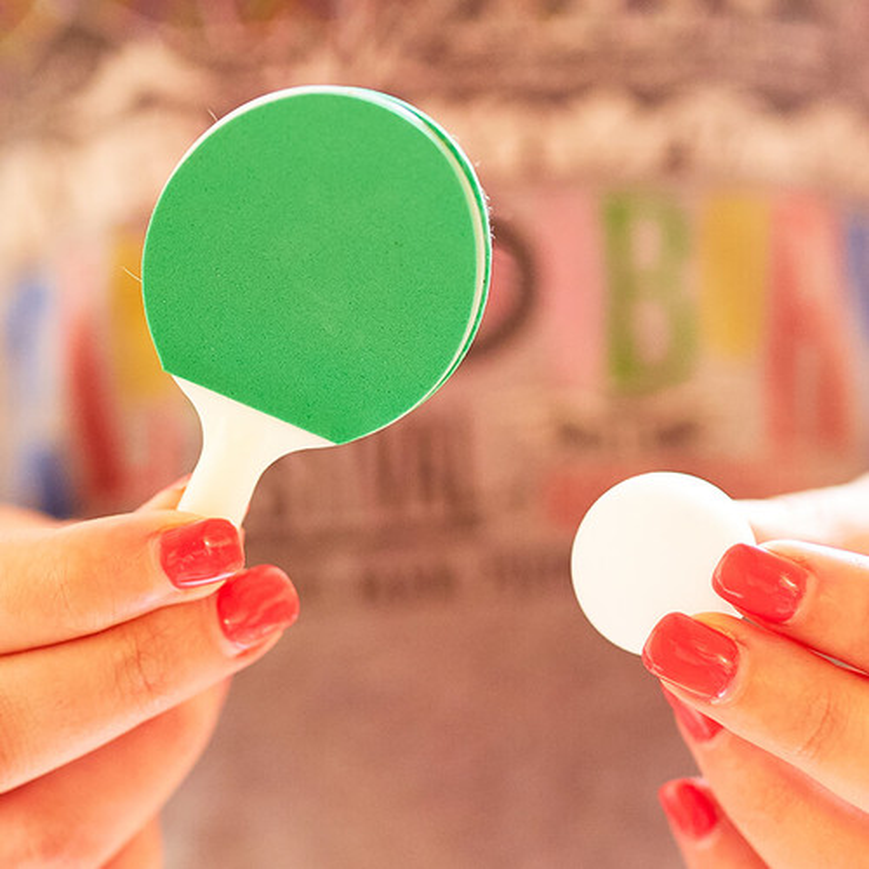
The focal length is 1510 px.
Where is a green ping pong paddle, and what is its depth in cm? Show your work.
Position in the image: (310, 278)
Edges: (199, 511), (397, 101)
Span in the image = sqrt((397 - 199)^2 + (511 - 101)^2) = 455 px
Physical span: about 7.6 cm
Distance = focal length * physical span / span in the image = 1510 * 7.6 / 455 = 25.2 cm
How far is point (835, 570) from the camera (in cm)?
25.3
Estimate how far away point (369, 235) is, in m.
0.247
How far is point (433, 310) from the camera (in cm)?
25.0
